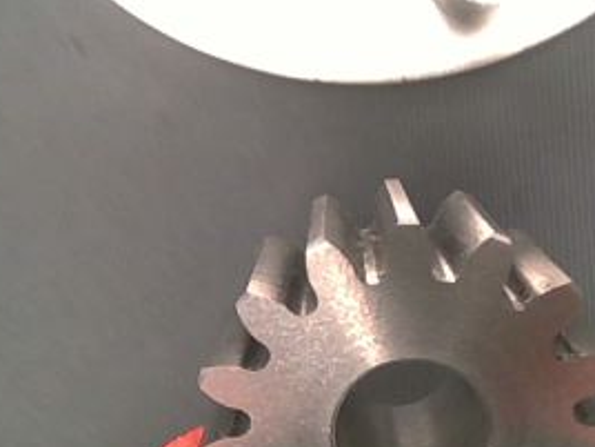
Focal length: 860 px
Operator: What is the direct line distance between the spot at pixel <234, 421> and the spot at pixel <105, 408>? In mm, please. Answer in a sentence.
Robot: Taking depth into account, the spot at pixel <234, 421> and the spot at pixel <105, 408> are 84 mm apart.
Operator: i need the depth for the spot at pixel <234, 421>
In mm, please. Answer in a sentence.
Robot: From where the picture was taken, the spot at pixel <234, 421> is about 87 mm away.
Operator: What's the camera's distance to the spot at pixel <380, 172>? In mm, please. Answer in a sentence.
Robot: The distance between the lens and the spot at pixel <380, 172> is 150 mm.
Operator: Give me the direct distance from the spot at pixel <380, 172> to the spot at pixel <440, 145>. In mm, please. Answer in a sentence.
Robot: A string stretched from the spot at pixel <380, 172> to the spot at pixel <440, 145> would measure 11 mm.
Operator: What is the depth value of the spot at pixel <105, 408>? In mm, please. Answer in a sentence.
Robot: The picture puts the spot at pixel <105, 408> at a depth of 164 mm.
